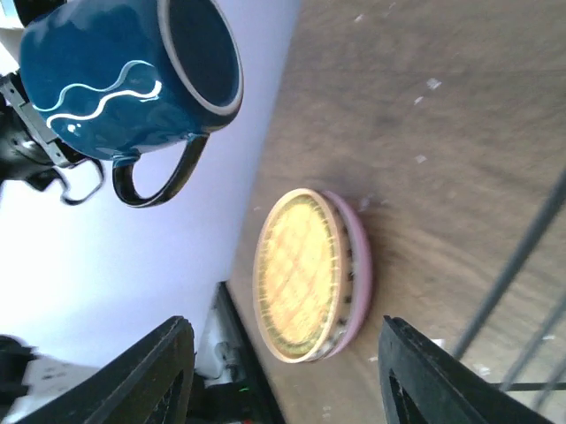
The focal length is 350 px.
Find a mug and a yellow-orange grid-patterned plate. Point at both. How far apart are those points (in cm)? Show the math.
Mug: at (128, 79), depth ≈ 16.0 cm
Yellow-orange grid-patterned plate: at (303, 255), depth ≈ 40.8 cm
Offset across the image ≈ 15.0 cm
Depth offset = 40.8 - 16.0 = 24.8 cm
Straight-line distance = sqrt(offset across the image^2 + depth offset^2) = sqrt(15.0^2 + 24.8^2) = 29.0 cm
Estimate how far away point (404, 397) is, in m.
0.08
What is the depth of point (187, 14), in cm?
16.7
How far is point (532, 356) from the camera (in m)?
0.22
